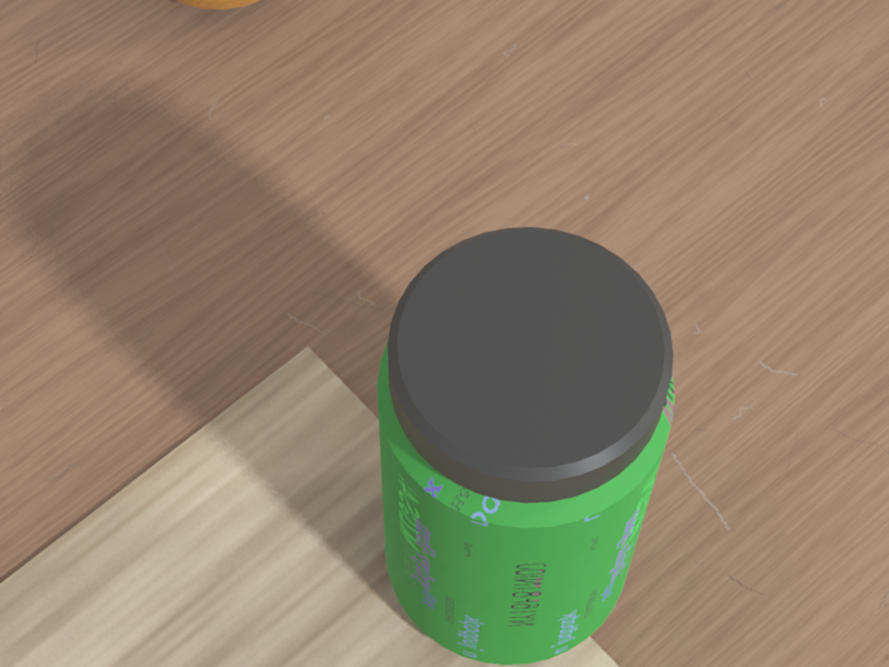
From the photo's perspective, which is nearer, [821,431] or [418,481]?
[418,481]

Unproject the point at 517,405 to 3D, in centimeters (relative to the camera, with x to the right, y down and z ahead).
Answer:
(1.4, 1.4, 34.7)

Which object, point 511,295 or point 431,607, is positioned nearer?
point 511,295

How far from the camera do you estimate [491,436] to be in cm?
34.4

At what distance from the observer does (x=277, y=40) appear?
21.10 inches

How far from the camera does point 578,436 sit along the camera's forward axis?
344 mm

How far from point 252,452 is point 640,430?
15.4 cm

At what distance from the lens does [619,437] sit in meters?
0.344

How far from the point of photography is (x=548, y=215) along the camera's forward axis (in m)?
0.508

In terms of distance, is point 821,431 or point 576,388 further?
point 821,431

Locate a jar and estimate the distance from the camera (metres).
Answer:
(519, 440), 0.344 metres

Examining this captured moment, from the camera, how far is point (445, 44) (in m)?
0.536

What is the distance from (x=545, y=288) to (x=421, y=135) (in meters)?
0.170

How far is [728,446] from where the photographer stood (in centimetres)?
47.5

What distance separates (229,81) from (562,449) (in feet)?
0.746

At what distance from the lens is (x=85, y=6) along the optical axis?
0.541 m

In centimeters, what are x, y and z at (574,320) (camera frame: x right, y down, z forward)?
(2.6, -0.3, 35.6)

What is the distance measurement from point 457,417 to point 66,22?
0.824 feet
